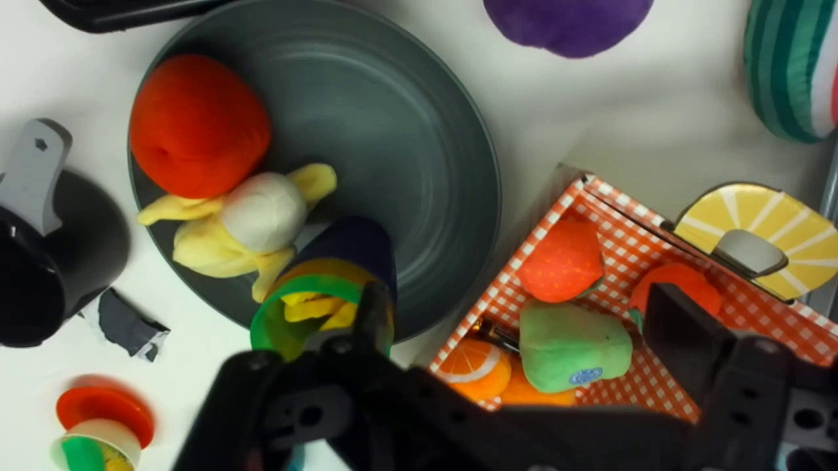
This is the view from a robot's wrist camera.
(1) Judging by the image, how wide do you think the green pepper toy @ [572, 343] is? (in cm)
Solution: 5.5 cm
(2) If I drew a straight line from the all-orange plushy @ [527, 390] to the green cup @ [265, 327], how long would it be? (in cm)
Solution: 20.1 cm
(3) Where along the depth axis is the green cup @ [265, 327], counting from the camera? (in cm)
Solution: 27.7 cm
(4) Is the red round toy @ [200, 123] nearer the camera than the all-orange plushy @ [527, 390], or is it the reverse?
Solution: the red round toy
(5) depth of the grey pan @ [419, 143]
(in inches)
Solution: 12.8 in
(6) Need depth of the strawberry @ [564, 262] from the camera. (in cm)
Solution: 30.0 cm
